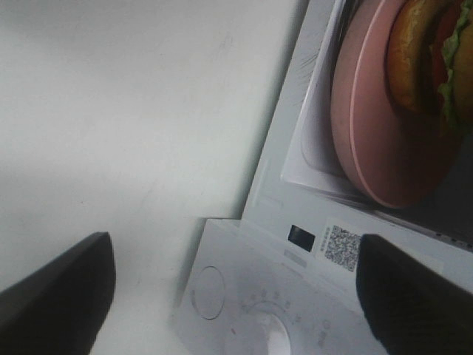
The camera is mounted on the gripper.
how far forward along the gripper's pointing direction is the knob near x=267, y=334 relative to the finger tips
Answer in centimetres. 6.2 centimetres
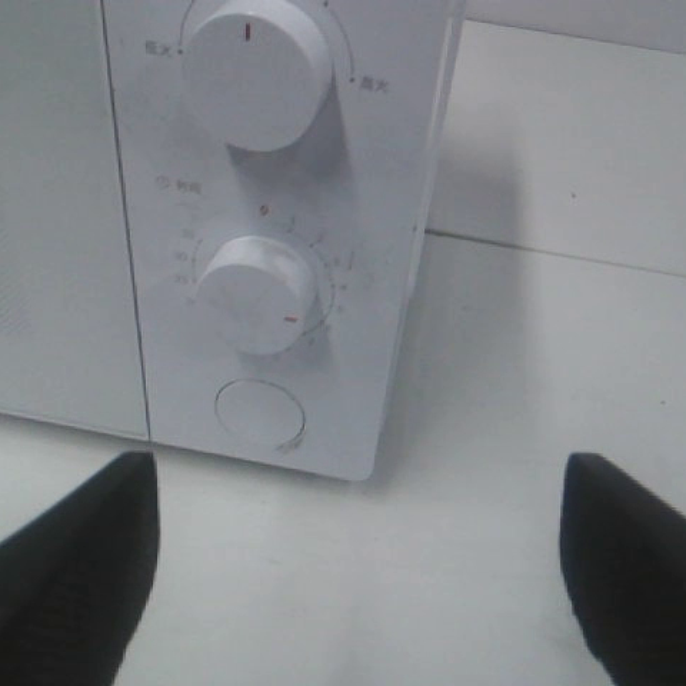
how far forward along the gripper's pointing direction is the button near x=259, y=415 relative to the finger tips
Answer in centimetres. 14.3 centimetres
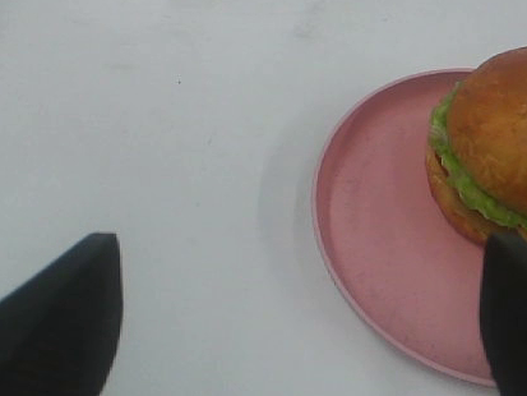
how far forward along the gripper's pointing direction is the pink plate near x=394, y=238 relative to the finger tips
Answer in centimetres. 22.2 centimetres
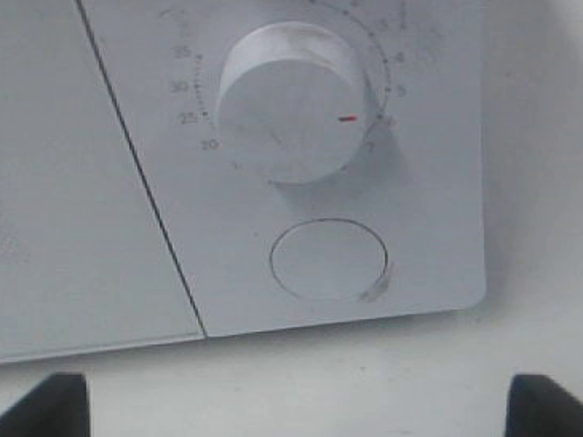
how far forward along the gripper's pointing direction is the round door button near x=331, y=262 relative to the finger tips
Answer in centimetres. 11.8 centimetres
